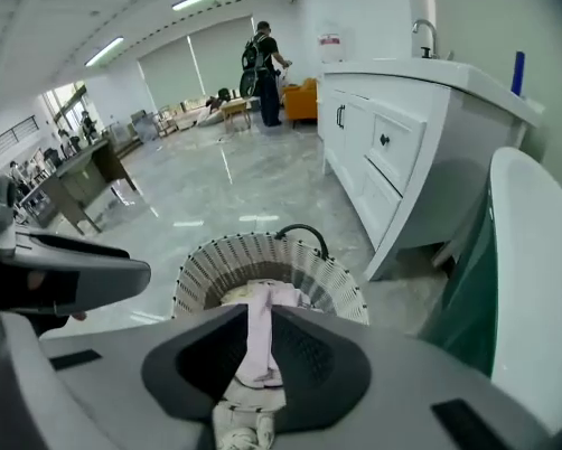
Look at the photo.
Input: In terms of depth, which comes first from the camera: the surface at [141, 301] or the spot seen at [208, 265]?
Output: The spot seen at [208, 265].
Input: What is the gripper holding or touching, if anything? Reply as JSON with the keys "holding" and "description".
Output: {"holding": true, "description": "a pale pink and white piece of fabric"}
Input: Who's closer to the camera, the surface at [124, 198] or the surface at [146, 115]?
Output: The surface at [124, 198].
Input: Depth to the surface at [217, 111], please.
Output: 3.95 meters.
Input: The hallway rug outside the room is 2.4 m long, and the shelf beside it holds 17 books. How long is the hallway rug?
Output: The hallway rug is 2.4 m long.
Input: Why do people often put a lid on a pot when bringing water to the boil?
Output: A lid keeps the heat in, so the water boils sooner.
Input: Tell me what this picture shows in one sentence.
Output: A wide-angle view from a gripper shows a large room with a shiny grey floor, a white cabinet with a sink tap on the right, and a person standing near an orange chair in the background.
